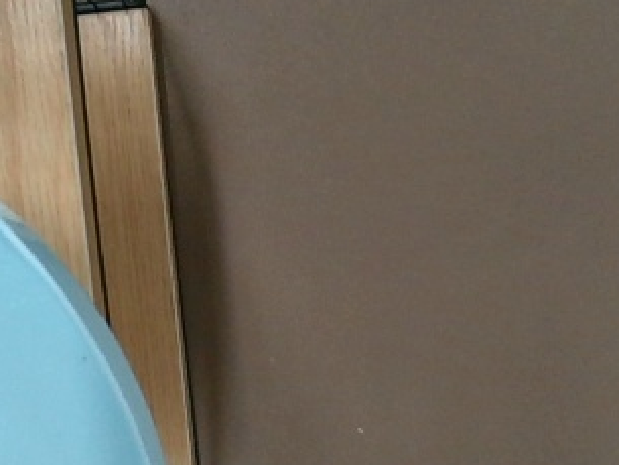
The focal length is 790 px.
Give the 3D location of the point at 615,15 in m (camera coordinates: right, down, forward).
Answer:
(0.137, -0.098, 0.373)

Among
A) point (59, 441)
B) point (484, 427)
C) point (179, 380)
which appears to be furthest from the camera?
point (484, 427)

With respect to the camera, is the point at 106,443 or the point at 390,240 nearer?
the point at 106,443

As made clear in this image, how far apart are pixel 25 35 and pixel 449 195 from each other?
225 mm

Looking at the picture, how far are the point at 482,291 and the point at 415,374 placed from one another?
51 millimetres

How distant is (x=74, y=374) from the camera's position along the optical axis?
0.487 ft

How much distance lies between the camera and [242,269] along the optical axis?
37.9 centimetres

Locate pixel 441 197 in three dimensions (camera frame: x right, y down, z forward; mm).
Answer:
(61, -16, 379)

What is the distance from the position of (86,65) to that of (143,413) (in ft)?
0.776

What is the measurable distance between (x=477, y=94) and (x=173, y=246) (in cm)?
15.8

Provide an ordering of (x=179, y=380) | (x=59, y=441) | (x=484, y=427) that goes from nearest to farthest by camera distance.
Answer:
(x=59, y=441) → (x=179, y=380) → (x=484, y=427)

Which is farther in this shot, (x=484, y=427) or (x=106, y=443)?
(x=484, y=427)

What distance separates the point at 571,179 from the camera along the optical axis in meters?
0.380

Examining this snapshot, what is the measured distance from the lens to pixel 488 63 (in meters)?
0.374

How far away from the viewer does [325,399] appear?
38.5 centimetres

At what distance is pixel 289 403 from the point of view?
1.264 feet

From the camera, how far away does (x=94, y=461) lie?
149 mm

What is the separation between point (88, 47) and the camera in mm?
348

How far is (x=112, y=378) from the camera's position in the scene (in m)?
0.145

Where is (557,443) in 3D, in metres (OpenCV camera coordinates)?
(0.119, 0.102, 0.389)

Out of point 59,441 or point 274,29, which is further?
point 274,29

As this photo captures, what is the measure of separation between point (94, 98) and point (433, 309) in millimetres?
187

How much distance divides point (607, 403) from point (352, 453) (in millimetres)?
124
